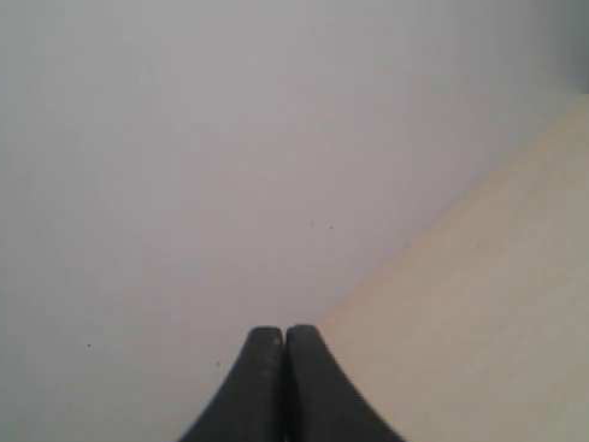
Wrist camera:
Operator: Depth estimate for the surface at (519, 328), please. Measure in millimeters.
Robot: 479 mm or so.
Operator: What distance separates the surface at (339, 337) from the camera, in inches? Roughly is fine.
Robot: Close to 26 in.
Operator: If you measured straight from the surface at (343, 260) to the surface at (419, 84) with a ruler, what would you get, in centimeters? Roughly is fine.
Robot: Approximately 22 cm.
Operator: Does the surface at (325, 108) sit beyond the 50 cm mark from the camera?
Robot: yes
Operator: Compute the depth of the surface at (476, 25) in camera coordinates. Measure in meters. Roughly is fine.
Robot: I'd say 0.67 m.
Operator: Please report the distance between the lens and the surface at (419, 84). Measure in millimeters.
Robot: Approximately 672 mm.
